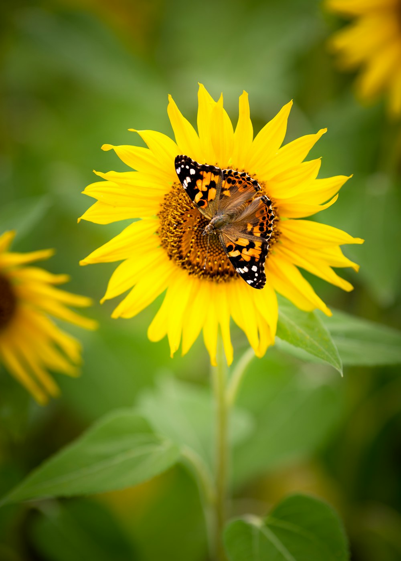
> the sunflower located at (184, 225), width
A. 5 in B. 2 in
A
